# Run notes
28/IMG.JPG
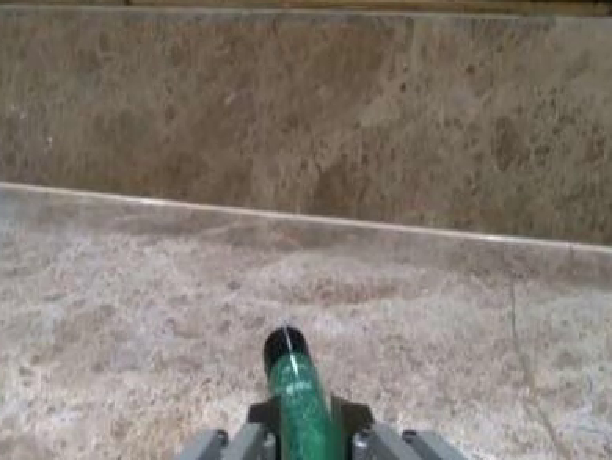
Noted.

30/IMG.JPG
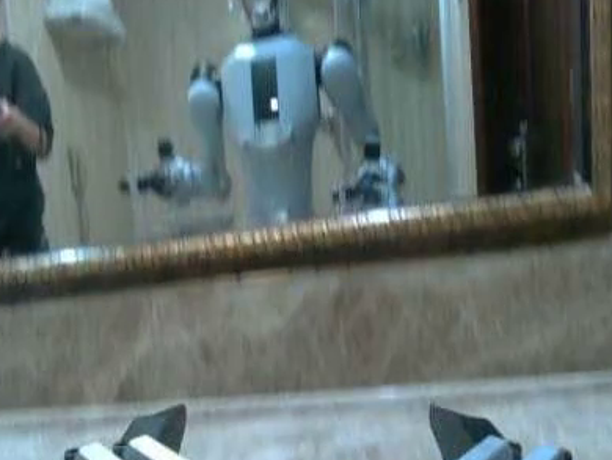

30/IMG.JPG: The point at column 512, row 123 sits 168.6cm from the camera.
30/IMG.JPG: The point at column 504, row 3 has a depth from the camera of 165.7cm.
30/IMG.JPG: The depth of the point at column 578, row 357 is 63.8cm.
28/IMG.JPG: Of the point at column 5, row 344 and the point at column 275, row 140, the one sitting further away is the point at column 275, row 140.
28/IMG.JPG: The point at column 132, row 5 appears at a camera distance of 40.4cm.
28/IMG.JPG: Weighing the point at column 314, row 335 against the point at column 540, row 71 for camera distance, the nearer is the point at column 314, row 335.
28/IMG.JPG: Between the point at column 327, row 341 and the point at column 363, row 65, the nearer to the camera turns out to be the point at column 327, row 341.
